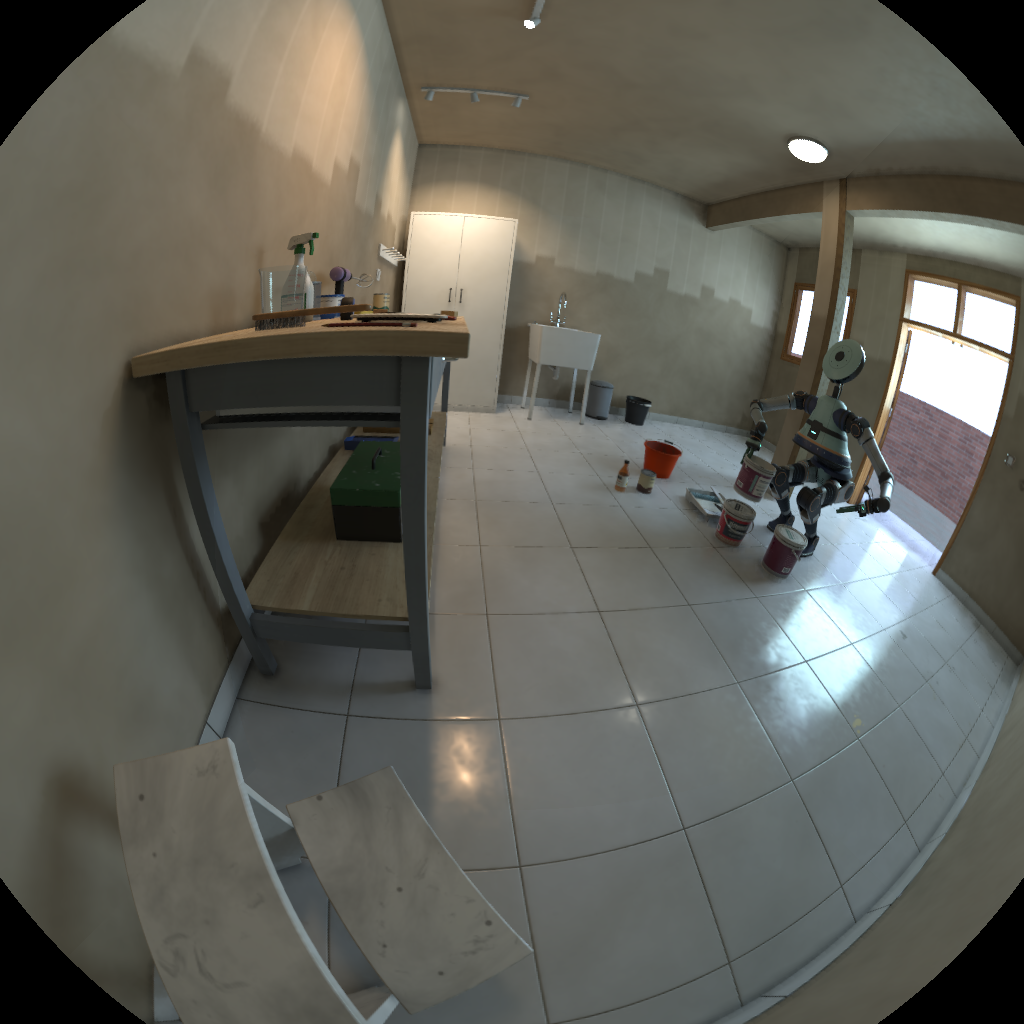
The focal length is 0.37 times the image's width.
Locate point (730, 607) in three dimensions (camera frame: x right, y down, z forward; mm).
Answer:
(909, 397, 1363)

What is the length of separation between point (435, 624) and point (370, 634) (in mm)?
357

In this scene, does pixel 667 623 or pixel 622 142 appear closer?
pixel 667 623

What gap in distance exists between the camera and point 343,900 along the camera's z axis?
11.76 inches

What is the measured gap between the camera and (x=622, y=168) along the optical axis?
2515 millimetres

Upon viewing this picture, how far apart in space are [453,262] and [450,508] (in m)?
2.236

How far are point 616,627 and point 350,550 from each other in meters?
0.903

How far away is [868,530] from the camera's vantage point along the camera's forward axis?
2.290 m

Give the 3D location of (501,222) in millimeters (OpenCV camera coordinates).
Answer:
(-88, -2415, 2523)

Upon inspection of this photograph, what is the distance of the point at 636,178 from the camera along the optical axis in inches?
105.25

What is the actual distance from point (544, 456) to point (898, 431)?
7.673 meters

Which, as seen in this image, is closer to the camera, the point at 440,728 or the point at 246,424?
the point at 246,424

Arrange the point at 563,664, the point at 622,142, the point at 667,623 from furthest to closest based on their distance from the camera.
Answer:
1. the point at 622,142
2. the point at 667,623
3. the point at 563,664

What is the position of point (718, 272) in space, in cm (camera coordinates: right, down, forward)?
(233.6, -270.9, 324.6)

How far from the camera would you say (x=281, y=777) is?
0.623m

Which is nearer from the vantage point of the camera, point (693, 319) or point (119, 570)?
point (119, 570)

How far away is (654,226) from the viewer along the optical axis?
2967 mm

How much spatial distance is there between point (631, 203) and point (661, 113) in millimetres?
1490

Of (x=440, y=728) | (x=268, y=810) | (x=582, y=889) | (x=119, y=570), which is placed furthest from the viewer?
(x=440, y=728)

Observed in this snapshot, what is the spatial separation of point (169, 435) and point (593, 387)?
3555 millimetres

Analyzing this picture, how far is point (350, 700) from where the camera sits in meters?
0.866

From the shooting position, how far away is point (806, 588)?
1510mm

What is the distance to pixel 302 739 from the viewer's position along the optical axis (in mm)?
729
